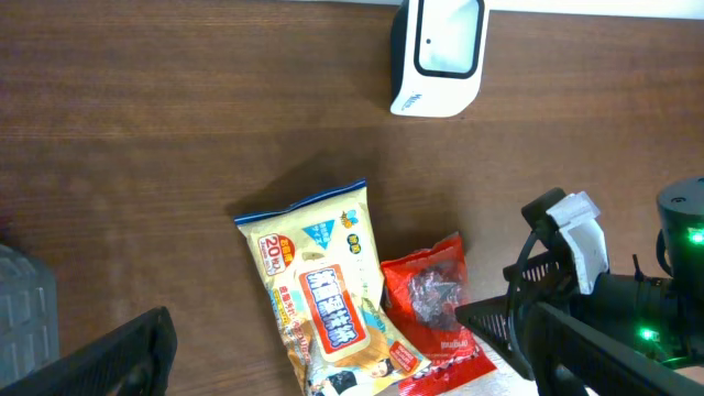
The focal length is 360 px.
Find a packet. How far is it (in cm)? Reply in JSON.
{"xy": [353, 355], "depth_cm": 34.0}
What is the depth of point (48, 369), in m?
0.064
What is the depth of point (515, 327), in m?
0.271
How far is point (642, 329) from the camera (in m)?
0.241
